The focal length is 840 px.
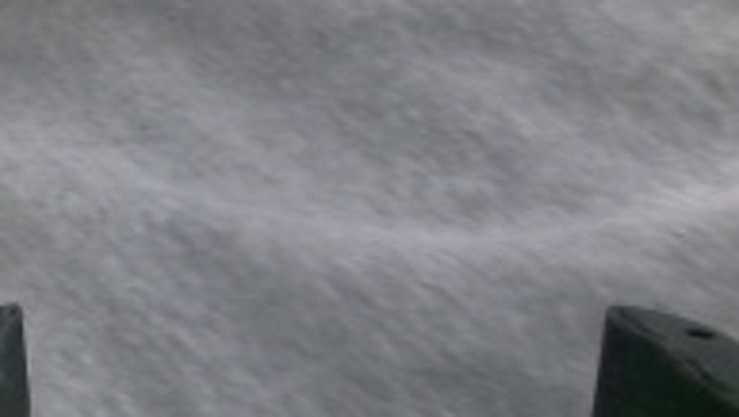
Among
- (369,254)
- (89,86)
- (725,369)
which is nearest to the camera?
(725,369)

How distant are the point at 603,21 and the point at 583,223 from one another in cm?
6.4

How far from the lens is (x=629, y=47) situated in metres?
0.21

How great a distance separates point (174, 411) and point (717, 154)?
4.94 inches

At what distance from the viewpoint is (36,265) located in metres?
0.16

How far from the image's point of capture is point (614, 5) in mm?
220

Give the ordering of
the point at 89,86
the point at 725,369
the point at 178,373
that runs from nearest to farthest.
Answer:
the point at 725,369, the point at 178,373, the point at 89,86

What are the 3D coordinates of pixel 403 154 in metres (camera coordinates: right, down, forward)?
(0.007, -0.011, 0.184)

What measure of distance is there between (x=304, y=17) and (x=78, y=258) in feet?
0.28

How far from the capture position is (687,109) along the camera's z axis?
0.650ft

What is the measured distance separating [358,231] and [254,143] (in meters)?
0.03

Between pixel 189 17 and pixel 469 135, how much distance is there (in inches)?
3.02

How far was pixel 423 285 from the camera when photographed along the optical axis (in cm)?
16.3

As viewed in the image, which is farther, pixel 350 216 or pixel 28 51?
pixel 28 51

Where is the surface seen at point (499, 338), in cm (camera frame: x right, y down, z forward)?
(2.3, 2.4, 15.6)

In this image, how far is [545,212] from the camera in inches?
6.95

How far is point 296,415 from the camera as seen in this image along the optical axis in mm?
143

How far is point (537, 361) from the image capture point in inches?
6.04

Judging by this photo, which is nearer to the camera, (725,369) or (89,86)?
(725,369)

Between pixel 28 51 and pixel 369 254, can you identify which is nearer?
pixel 369 254

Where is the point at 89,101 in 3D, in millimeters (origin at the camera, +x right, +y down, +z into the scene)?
(-65, -25, 190)

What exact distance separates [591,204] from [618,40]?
0.05 meters

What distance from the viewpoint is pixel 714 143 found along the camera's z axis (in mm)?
192
